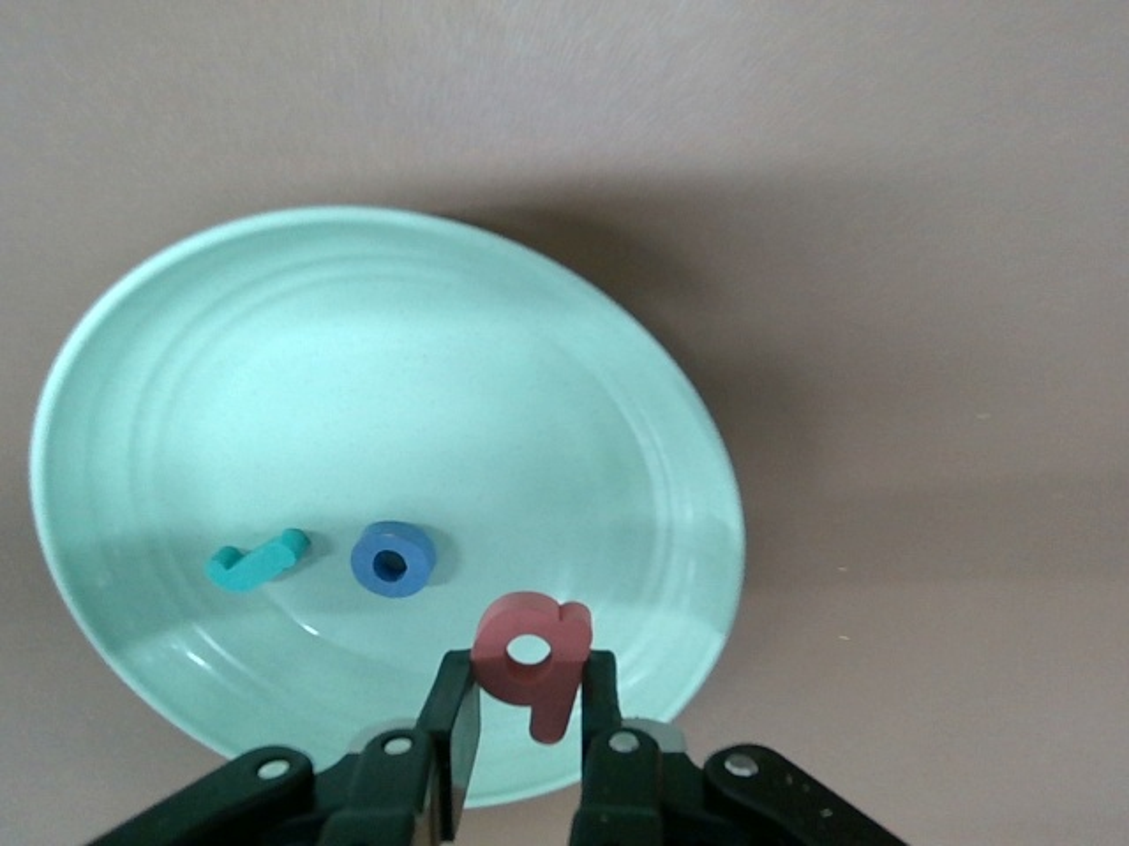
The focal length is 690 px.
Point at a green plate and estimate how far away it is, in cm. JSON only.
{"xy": [323, 371], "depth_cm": 19.2}
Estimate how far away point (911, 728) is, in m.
0.247
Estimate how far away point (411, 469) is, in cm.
20.5
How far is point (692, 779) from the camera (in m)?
0.113
